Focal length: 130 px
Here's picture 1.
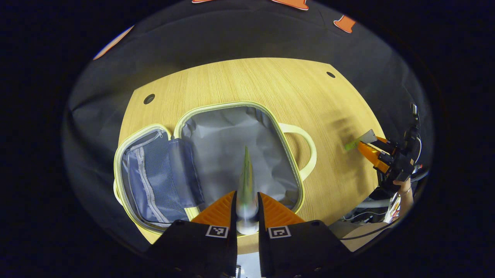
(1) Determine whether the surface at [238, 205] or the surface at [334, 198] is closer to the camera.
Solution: The surface at [238, 205]
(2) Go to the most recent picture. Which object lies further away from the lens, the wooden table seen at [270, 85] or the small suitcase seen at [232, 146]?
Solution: The wooden table
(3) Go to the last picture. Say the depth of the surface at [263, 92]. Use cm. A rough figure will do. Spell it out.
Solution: Thirty-eight centimetres
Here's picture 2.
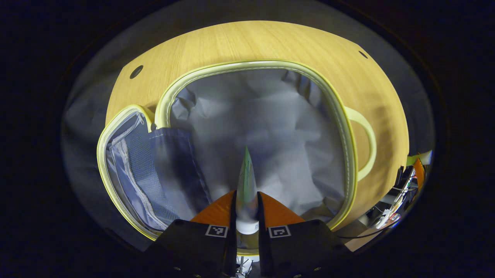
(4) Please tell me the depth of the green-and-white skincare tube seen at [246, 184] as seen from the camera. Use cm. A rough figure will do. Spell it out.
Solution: Twelve centimetres
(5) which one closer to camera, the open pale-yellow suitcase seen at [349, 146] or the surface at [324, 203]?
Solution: The open pale-yellow suitcase seen at [349, 146]
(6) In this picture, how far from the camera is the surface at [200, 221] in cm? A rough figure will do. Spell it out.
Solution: Seven centimetres
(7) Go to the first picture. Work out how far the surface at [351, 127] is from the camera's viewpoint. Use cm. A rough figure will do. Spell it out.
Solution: Thirty-five centimetres
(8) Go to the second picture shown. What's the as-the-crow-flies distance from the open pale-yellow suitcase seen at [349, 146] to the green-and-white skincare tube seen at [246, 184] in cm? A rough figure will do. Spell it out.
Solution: Fourteen centimetres
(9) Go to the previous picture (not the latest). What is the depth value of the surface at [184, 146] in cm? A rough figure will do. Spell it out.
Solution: Twenty-four centimetres
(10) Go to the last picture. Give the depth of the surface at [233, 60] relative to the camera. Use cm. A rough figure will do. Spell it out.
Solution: Twenty centimetres
